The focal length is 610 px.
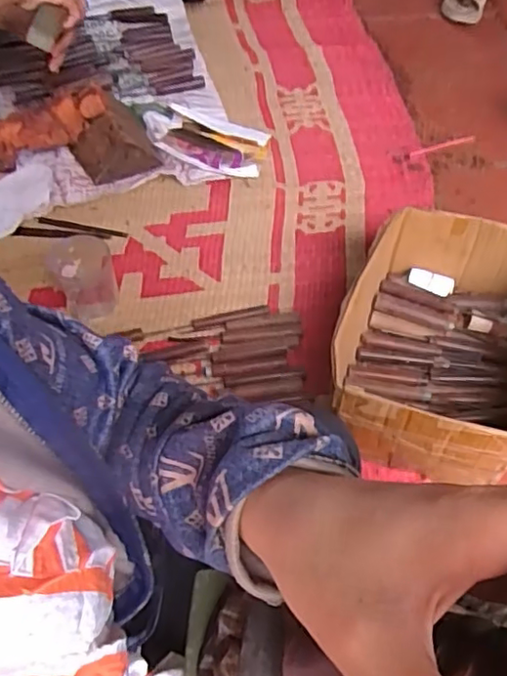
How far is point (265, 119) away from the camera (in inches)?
47.87

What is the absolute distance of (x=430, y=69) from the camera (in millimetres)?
1267

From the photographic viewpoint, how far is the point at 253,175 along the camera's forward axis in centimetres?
109.0

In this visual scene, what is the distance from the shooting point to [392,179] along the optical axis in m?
1.10

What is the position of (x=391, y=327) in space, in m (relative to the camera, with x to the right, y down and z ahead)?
(0.199, -0.012, 0.875)

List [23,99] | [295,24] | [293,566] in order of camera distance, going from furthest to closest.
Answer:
1. [295,24]
2. [23,99]
3. [293,566]

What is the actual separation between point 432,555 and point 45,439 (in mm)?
196

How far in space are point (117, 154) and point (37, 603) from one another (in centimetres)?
92.7

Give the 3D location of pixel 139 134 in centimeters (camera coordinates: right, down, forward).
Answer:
(-20.0, -35.3, 112.3)

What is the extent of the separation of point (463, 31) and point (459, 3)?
57 millimetres

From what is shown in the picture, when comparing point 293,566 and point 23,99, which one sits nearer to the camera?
point 293,566

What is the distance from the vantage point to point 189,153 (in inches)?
43.77

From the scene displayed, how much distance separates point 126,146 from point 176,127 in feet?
0.44

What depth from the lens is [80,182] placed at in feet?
3.53

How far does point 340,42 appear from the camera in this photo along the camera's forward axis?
1.30 meters

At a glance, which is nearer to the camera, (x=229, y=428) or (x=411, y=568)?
(x=411, y=568)

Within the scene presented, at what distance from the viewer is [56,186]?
1058 millimetres

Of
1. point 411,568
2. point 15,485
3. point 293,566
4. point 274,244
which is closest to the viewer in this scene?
point 411,568

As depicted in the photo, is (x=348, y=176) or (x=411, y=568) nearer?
(x=411, y=568)

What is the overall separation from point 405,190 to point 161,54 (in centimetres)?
58.1

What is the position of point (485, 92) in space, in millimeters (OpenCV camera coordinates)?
(459, -479, 1243)

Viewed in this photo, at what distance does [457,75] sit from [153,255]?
2.473 ft

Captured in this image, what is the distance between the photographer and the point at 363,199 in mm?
1093
